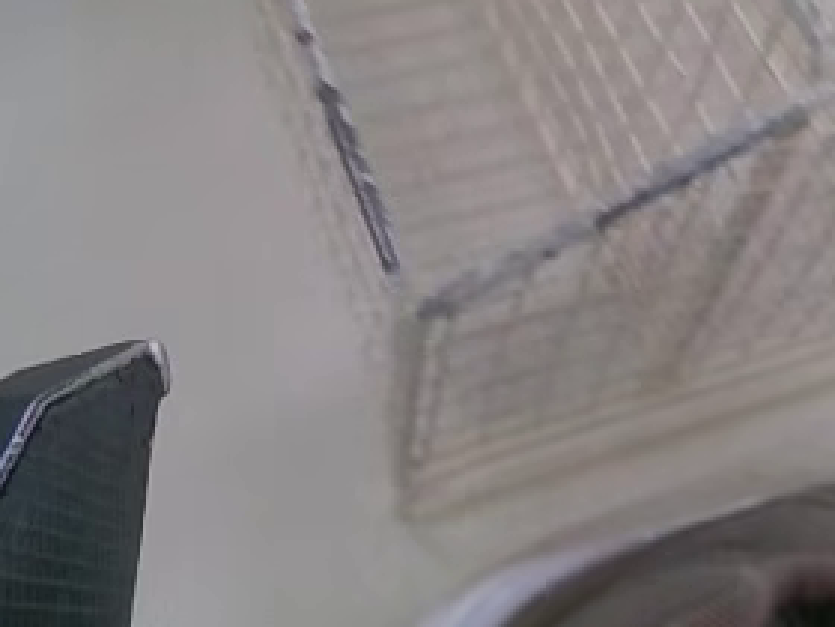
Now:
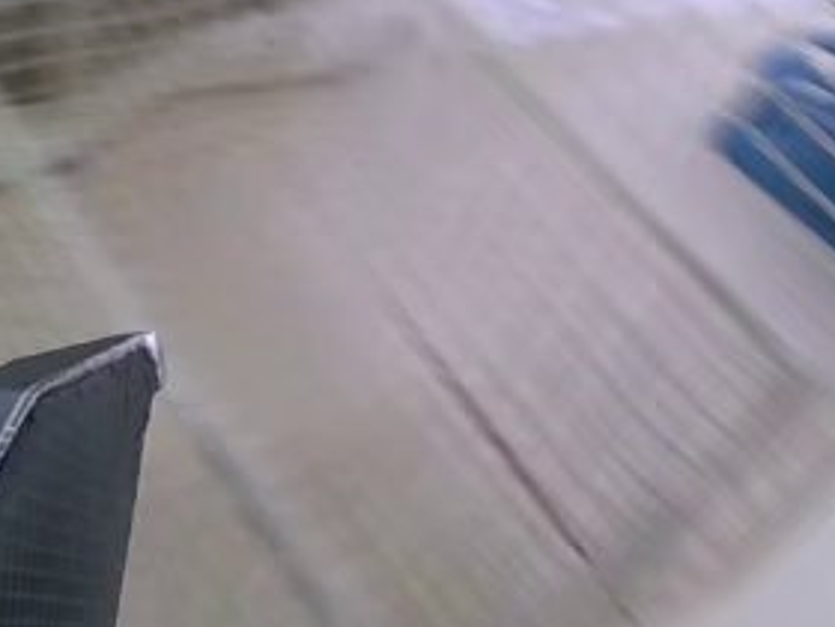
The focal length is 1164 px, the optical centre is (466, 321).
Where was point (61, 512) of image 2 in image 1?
on the gripper
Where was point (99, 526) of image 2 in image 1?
on the gripper
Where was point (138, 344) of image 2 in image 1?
on the gripper
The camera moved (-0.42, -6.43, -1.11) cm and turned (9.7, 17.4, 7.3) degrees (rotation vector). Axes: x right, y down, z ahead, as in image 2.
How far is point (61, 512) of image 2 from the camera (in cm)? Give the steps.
In image 1: it moves with the camera, so can't triangulate
Depth ≈ 8.1 cm
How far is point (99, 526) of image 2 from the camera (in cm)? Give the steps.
In image 1: it moves with the camera, so can't triangulate
Depth ≈ 8.9 cm
